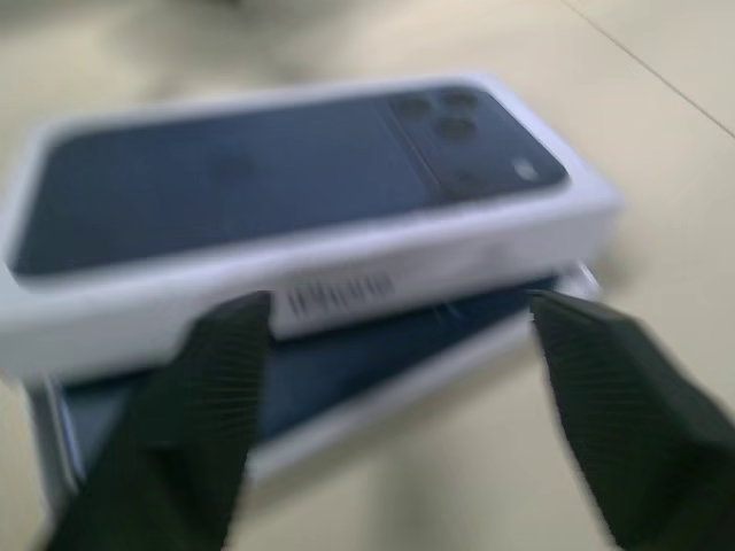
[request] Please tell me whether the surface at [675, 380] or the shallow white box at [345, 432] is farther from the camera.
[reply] The farther one is the shallow white box at [345, 432].
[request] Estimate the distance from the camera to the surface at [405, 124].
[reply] Approximately 0.163 meters.
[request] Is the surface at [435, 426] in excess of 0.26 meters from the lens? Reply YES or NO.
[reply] NO
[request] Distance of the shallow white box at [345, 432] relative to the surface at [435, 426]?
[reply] Looks like 0.029 meters.
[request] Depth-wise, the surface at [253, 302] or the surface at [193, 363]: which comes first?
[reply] The surface at [193, 363] is nearer.
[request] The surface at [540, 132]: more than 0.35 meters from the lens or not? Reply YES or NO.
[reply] NO
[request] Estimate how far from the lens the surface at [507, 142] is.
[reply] 0.160 meters, roughly.
